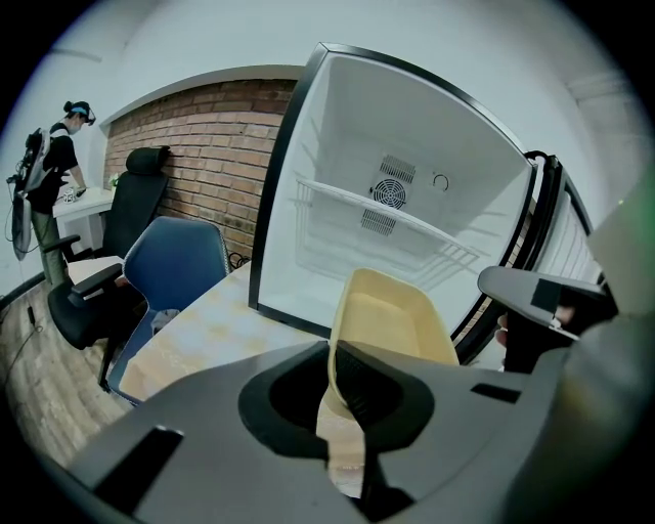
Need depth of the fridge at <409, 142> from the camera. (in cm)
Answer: 29.1
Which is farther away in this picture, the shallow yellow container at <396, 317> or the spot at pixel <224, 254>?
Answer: spot at pixel <224, 254>
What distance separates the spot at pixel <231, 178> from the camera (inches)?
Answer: 23.3
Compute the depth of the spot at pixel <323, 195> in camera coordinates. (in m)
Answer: 0.385
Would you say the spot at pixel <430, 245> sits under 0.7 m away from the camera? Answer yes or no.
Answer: yes
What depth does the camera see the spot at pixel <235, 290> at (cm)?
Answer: 34.7
